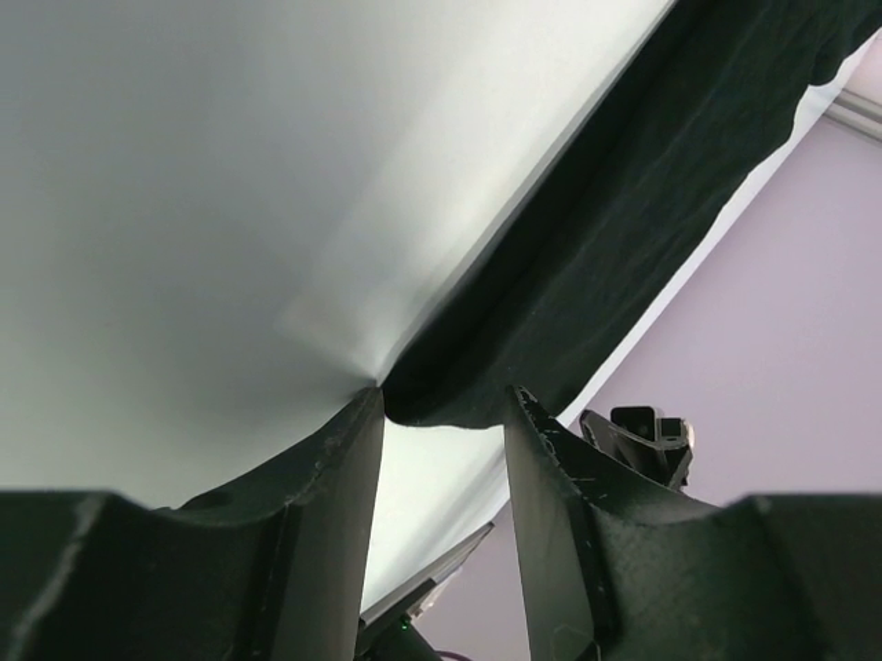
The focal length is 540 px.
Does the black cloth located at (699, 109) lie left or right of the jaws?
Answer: Right.
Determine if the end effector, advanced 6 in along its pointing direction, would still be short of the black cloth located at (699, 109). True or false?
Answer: False.
